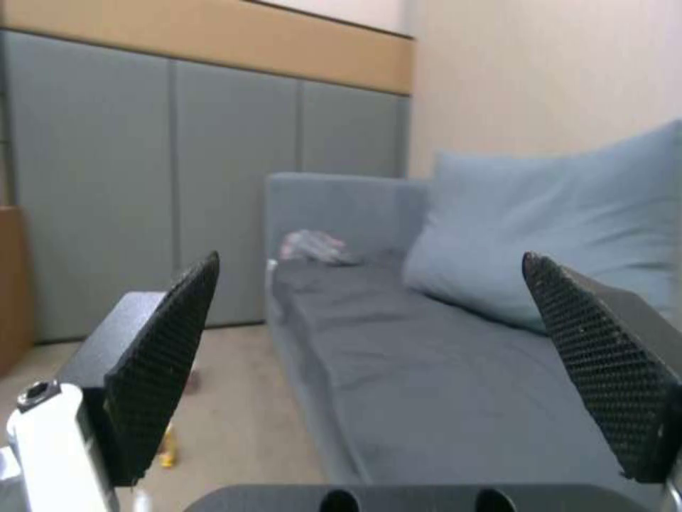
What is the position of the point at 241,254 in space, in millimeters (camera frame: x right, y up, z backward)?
(-468, 9, -1606)

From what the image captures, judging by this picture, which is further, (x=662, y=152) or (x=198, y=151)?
(x=198, y=151)

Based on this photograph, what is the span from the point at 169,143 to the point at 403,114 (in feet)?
3.709

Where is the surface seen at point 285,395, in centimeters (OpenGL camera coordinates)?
(-18.6, -34.2, -113.6)

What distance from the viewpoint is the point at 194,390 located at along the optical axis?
1.122 m

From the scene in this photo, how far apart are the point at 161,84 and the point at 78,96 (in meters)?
0.291

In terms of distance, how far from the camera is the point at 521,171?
3.247 feet

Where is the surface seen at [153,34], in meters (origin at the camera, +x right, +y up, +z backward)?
(-0.750, 0.664, -1.370)

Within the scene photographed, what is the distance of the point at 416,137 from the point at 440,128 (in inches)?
7.50

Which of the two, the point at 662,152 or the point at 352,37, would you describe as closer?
the point at 662,152

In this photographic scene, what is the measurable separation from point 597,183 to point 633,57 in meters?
0.265

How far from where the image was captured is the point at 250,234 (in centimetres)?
161.0

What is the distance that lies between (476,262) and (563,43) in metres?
0.588

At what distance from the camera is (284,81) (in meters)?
1.582

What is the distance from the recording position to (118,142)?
54.07 inches

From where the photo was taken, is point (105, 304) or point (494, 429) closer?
point (494, 429)

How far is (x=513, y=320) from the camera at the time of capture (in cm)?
86.0

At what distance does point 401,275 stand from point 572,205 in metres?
0.494

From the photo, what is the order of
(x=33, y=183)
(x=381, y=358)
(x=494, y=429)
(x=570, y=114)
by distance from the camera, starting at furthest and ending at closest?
(x=33, y=183) → (x=570, y=114) → (x=381, y=358) → (x=494, y=429)

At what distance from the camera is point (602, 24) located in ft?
3.089

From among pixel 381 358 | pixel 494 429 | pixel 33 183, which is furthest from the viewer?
pixel 33 183

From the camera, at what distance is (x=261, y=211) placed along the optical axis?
161.7 centimetres

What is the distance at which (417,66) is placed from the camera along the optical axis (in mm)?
1716
